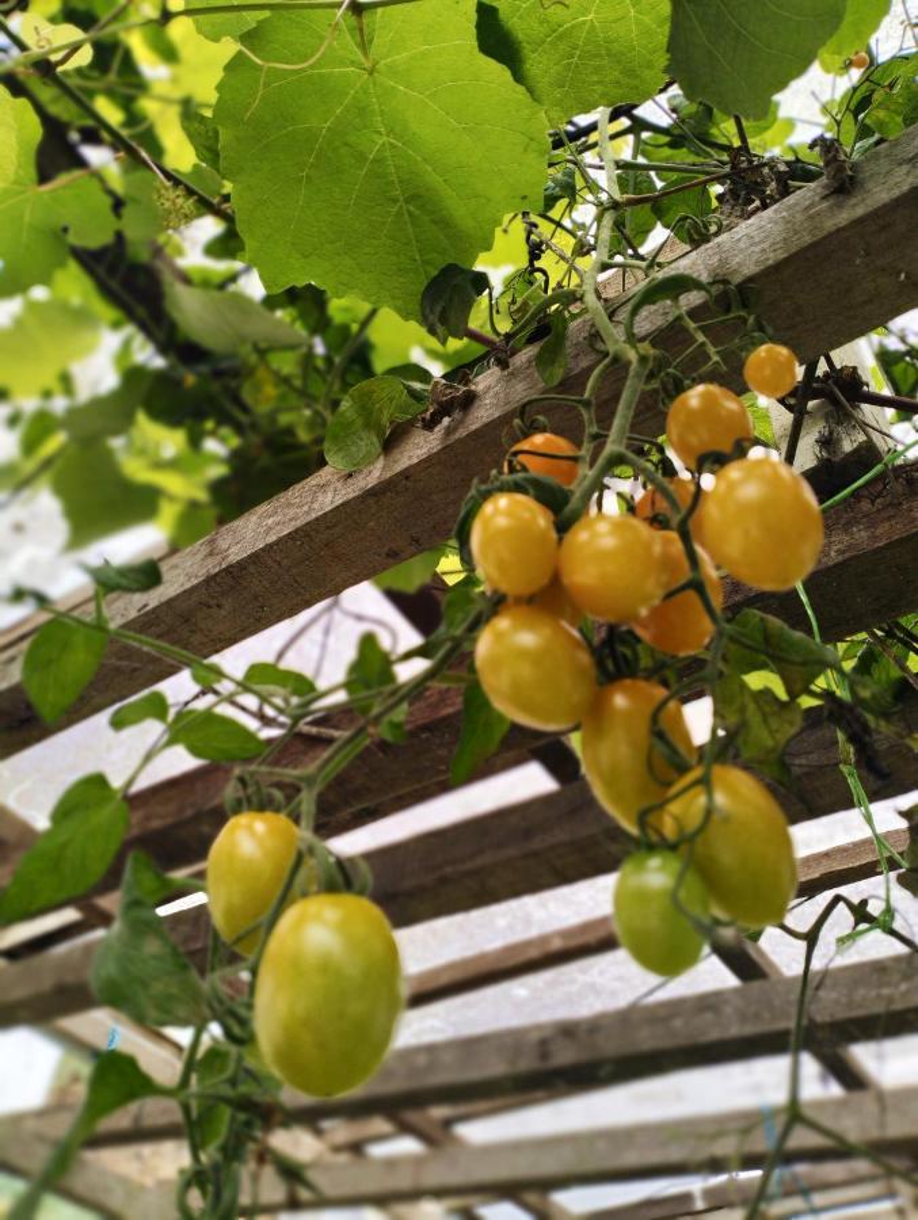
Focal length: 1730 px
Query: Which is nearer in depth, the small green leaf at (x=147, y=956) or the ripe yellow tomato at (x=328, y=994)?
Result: ripe yellow tomato
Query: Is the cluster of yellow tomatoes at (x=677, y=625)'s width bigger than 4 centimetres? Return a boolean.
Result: True
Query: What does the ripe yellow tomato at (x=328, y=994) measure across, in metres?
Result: 0.028
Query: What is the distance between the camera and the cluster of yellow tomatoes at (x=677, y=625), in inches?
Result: 14.2
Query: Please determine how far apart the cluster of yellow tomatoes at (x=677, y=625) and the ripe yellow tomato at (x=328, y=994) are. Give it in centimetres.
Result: 10.5
